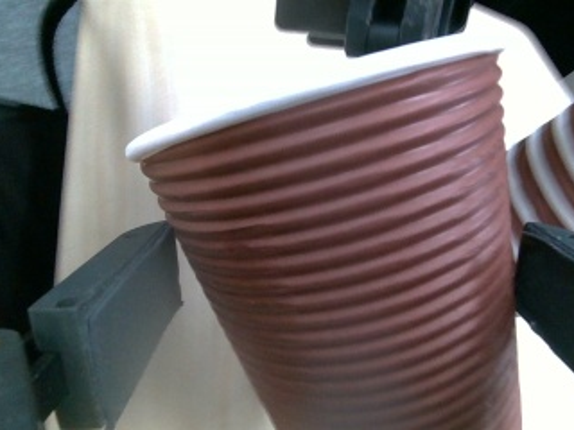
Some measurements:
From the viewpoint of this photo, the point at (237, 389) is 173 mm away.
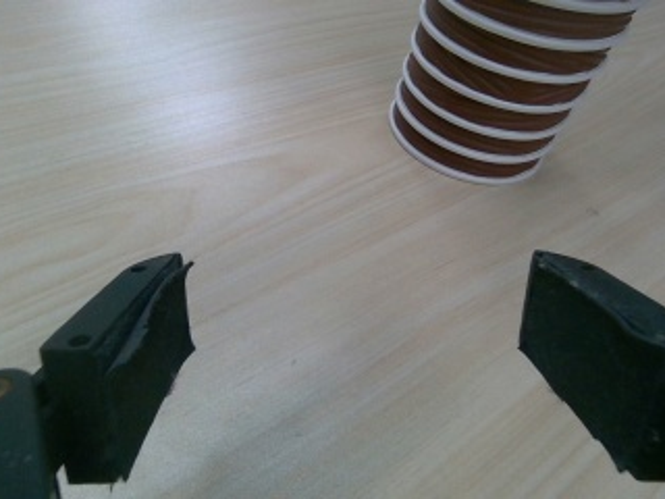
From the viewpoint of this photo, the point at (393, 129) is 247 mm away.
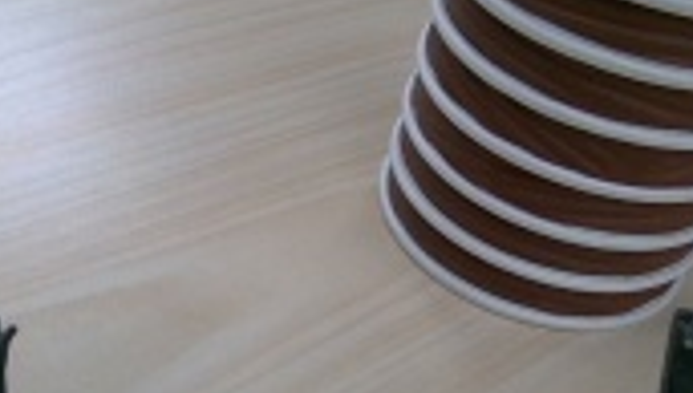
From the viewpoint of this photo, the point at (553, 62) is 195 mm away.
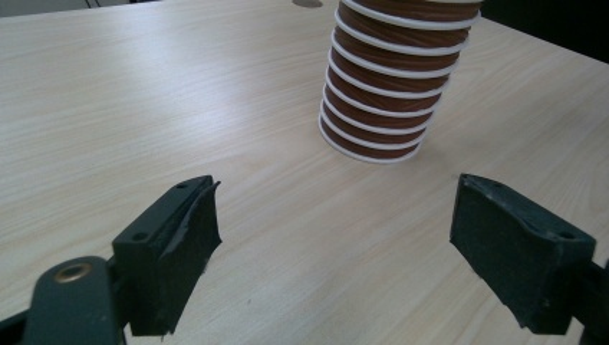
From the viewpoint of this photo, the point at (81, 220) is 179 mm away.
